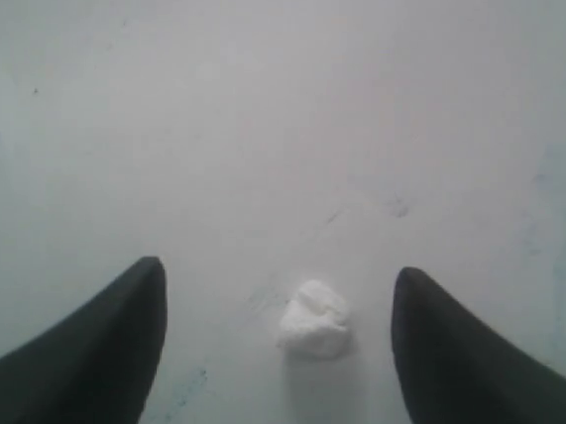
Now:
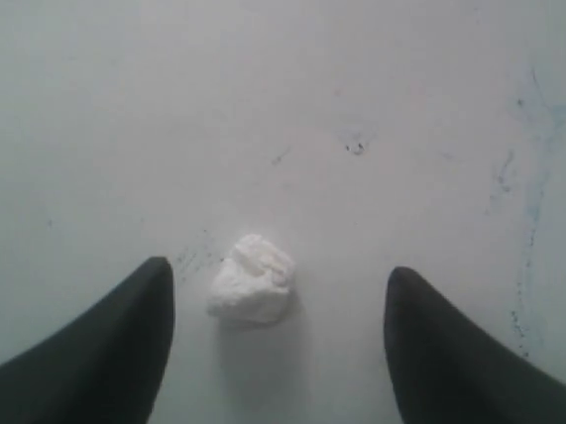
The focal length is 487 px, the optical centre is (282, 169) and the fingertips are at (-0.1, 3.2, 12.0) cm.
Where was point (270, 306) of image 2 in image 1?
[331, 341]
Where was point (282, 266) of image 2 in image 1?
[339, 308]
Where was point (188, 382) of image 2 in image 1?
[259, 405]
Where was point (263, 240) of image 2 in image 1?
[323, 285]
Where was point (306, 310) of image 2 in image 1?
[361, 348]
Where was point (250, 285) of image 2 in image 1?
[314, 322]
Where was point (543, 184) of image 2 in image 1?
out of view
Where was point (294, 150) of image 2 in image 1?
[347, 211]
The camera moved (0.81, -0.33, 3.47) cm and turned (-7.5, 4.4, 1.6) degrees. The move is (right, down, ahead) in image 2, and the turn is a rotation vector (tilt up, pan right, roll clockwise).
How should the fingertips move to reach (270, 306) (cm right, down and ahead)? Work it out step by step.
Same point in image 1: (331, 341)
Lens distortion: small
With the camera's turn undone = (331, 341) rotated by (7.5, -4.4, -1.6) degrees = (296, 271)
Shift in y = 271 - 306 = -35 px
Pixels from centre = 271 - 169 = 102 px
Depth = (focal length * move down - pixels from centre * move ahead) / shift = (487 * (-0.33) - 102 * 3.47) / (-35) = (-160.71 - 353.94) / (-35) = -514.65 / (-35) = 14.7 cm
Right of the camera = (x - centre x) * depth / focal length = (270 - 282) * 14.7 / 487 = -0.4 cm
Down from the camera = (y - centre y) * depth / focal length = (306 - 169) * 14.7 / 487 = 4.1 cm
Offset = (right, down, depth) - fingertips = (-0.4, 4.1, 14.7) - (-0.1, 3.2, 12.0) = (-0.3, 0.9, 2.7) cm
Between the fingers? no
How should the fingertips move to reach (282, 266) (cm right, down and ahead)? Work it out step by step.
Same point in image 1: (339, 308)
Lens distortion: small
With the camera's turn undone = (339, 308) rotated by (7.5, -4.4, -1.6) degrees = (303, 239)
Shift in y = 239 - 266 = -27 px
Pixels from centre = 239 - 169 = 70 px
Depth = (focal length * move down - pixels from centre * move ahead) / shift = (487 * (-0.33) - 70 * 3.47) / (-27) = (-160.71 - 242.9) / (-27) = -403.61 / (-27) = 14.9 cm
Right of the camera = (x - centre x) * depth / focal length = (282 - 282) * 14.9 / 487 = 0.0 cm
Down from the camera = (y - centre y) * depth / focal length = (266 - 169) * 14.9 / 487 = 3.0 cm
Offset = (right, down, depth) - fingertips = (0.0, 3.0, 14.9) - (-0.1, 3.2, 12.0) = (0.1, -0.2, 2.9) cm
Between the fingers? no
